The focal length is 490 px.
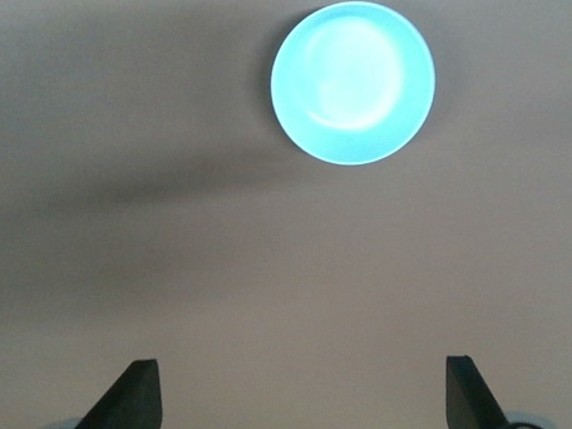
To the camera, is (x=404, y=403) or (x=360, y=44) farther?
(x=404, y=403)

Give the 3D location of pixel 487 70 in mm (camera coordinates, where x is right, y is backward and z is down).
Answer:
(164, -374, -117)

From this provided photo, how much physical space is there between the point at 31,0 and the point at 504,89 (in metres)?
0.368

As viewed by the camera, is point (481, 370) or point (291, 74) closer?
point (291, 74)

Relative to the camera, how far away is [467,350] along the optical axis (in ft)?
1.660

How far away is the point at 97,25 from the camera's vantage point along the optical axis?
0.367 metres

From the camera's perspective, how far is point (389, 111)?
0.382m

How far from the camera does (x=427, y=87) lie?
34.8cm

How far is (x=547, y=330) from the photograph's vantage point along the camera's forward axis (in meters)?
0.493

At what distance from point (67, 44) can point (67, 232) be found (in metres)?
0.163

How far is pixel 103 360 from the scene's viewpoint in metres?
0.513

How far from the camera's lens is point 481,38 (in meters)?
0.363

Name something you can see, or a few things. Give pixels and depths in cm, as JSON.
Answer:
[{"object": "blue bowl", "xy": [353, 83], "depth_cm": 37.6}]

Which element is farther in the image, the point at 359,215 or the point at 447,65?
the point at 359,215

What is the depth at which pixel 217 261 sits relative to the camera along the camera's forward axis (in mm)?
459

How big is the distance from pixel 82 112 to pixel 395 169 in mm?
261

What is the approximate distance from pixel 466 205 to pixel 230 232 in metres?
0.215

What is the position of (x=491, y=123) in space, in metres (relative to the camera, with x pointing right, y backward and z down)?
(0.175, -0.394, -0.077)
